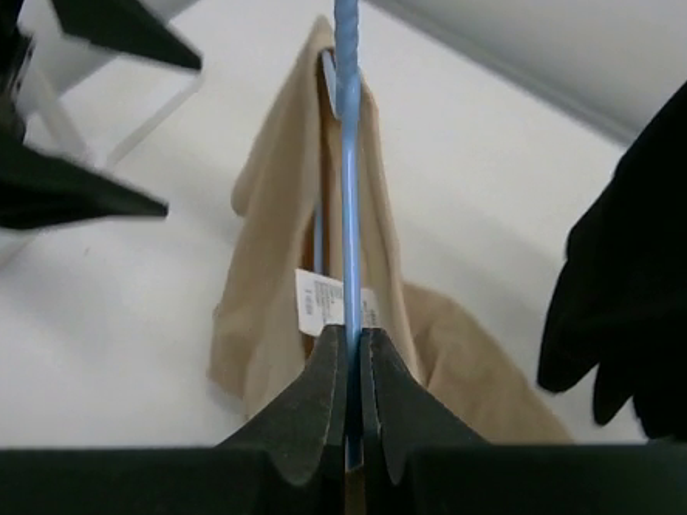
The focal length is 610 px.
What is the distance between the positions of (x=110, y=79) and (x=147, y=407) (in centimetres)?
41.3

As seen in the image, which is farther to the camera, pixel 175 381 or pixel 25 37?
pixel 175 381

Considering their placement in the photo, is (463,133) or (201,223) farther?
(463,133)

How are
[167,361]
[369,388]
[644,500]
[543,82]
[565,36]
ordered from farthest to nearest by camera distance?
[543,82]
[565,36]
[167,361]
[369,388]
[644,500]

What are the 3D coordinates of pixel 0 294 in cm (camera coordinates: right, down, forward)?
(-33.2, 3.6, 59.9)

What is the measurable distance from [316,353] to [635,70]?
0.668m

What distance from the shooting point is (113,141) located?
2.219ft

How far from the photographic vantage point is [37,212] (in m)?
0.299

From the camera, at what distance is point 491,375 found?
547 millimetres

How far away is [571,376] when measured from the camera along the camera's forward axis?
12.54 inches

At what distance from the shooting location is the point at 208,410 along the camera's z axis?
54.4 cm

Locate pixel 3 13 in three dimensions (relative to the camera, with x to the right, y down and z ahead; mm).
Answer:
(-153, -110, 275)

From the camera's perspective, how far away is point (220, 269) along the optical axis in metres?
0.611

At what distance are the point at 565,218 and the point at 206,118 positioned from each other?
0.418m

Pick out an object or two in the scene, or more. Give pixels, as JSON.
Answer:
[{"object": "hanger wire", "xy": [355, 149]}, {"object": "shirt", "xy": [277, 226]}]

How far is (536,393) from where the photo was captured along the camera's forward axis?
545 millimetres

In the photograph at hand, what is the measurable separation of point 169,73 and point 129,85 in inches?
2.03

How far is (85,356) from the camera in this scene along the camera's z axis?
0.568 meters
